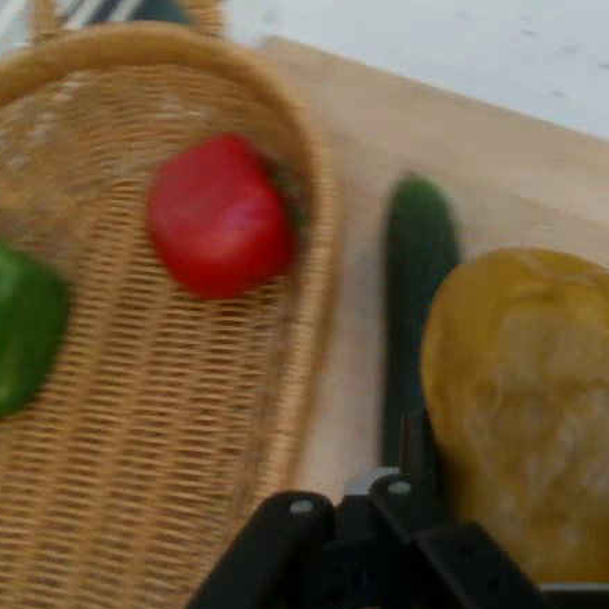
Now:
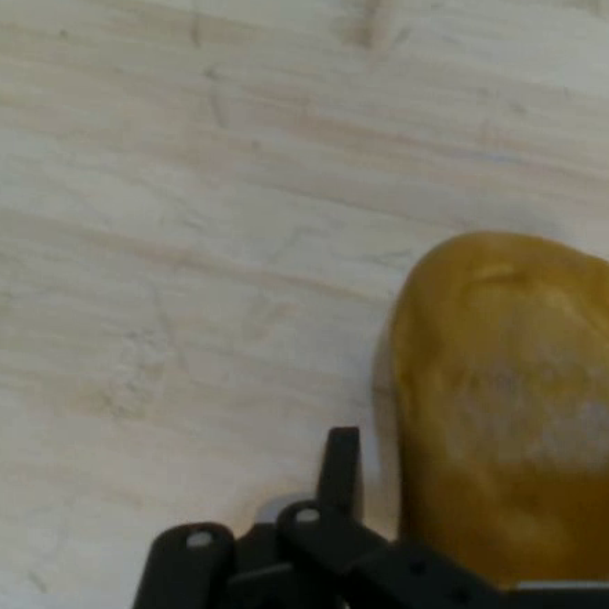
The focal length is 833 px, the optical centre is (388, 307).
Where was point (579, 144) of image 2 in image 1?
out of view
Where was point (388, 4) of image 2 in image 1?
out of view
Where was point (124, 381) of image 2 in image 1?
out of view
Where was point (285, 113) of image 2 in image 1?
out of view
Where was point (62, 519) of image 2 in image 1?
out of view
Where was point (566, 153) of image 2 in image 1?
out of view
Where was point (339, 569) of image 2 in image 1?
on the gripper
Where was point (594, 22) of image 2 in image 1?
out of view
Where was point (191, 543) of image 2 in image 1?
on the gripper
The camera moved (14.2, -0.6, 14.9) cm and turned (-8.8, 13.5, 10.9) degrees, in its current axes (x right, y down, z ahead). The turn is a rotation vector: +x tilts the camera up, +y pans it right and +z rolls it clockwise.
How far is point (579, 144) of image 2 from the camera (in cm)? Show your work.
Match in image 1: out of view, so can't triangulate
Estimated depth ≈ 24.1 cm
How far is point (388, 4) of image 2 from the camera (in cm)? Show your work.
Match in image 1: out of view, so can't triangulate
Estimated depth ≈ 25.5 cm
